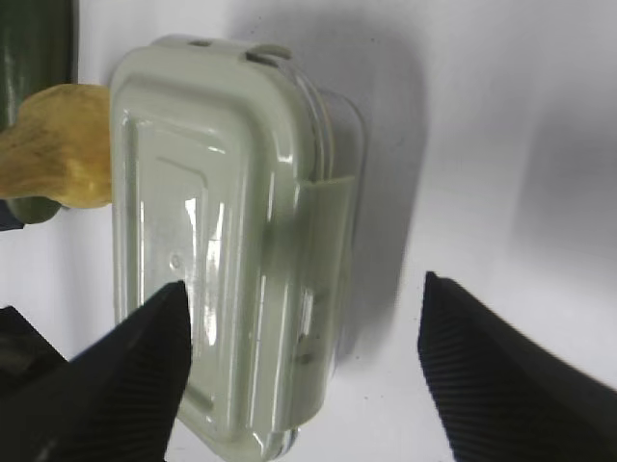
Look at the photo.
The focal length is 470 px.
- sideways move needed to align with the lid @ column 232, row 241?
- 2.3 centimetres to the left
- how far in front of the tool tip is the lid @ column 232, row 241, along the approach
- 3.4 centimetres
